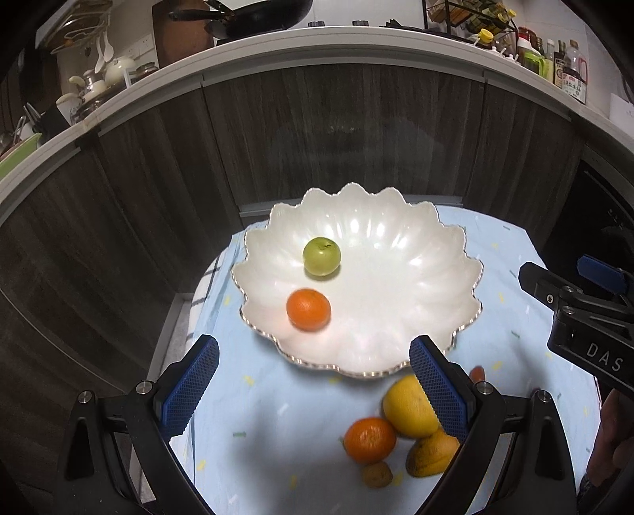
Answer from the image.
Hey, in this wrist-cam shot, is the green apple down or up from the brown fruit at pixel (373,472)?

up

In the image, is the large yellow citrus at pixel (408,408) down or up with respect to the green apple?

down

Answer farther or closer: relative to the camera, which way must the green apple move to reach the brown fruit at pixel (373,472)?

closer

what move in the camera's directions, left/right, up/down and forward/back, gets the white scalloped bowl at pixel (406,279) to where the brown fruit at pixel (373,472) is?

7.2 centimeters left, 15.8 centimeters down and 15.7 centimeters back

What is the depth of the white scalloped bowl at pixel (406,279) relative to the large yellow citrus, as seen from the camera: farther or closer?

farther

